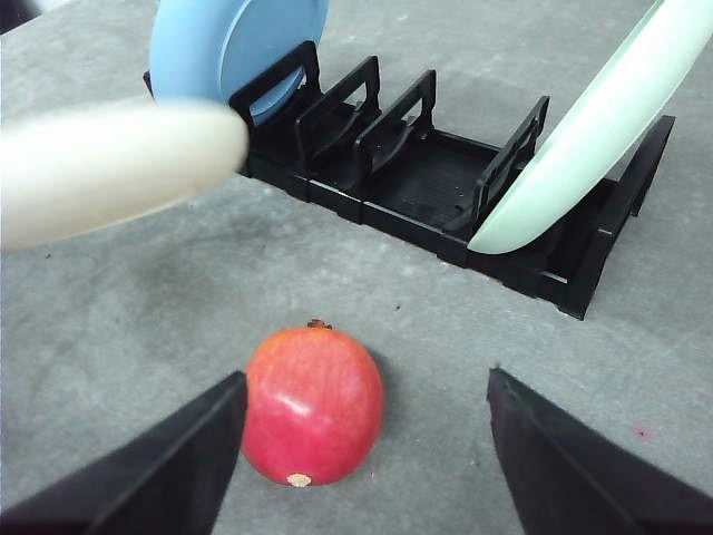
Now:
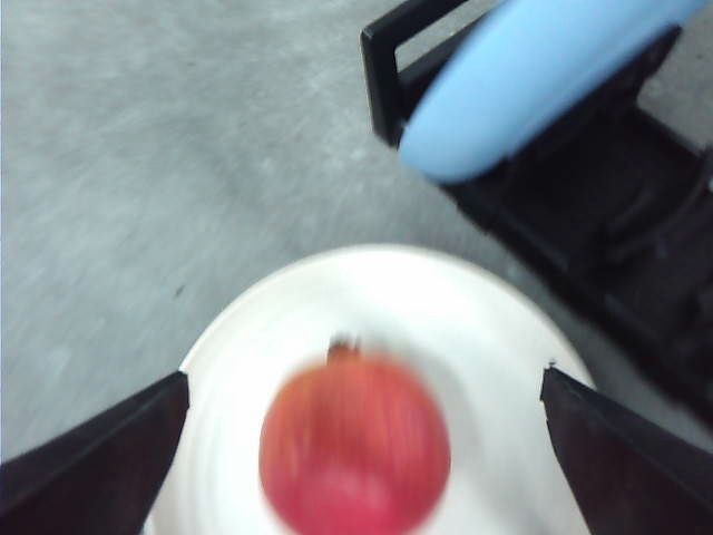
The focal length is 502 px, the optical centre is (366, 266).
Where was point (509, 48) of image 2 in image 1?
[168, 26]
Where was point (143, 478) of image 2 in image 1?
on the gripper
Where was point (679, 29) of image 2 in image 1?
[310, 44]
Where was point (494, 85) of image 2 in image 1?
[172, 47]
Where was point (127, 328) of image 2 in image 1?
[12, 284]
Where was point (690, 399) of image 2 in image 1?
[361, 214]
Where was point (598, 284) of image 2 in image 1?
[301, 172]
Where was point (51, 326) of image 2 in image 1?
out of view
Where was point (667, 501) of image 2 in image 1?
on the gripper
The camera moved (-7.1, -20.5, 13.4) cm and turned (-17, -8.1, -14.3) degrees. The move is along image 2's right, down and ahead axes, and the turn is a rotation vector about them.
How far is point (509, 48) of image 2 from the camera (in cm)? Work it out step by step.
Same point in image 1: (168, 26)
Lens distortion: small
Corrected for the turn = (168, 26) rotated by (17, 8.1, 14.3) degrees = (307, -222)
Disparity in y = -222 − 48 = -270 px
Pixels from centre = -222 − 266 = -488 px
Depth = (focal length × move down − pixels from centre × move ahead) / disparity = (502 × (-20.5) − (-488) × 13.4) / (-270) = (-10291 − (-6539.2)) / (-270) = -3751.8 / (-270) = 13.9 cm
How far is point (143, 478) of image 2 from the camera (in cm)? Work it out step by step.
Same point in image 1: it moves with the camera, so can't triangulate
Depth ≈ 9.3 cm
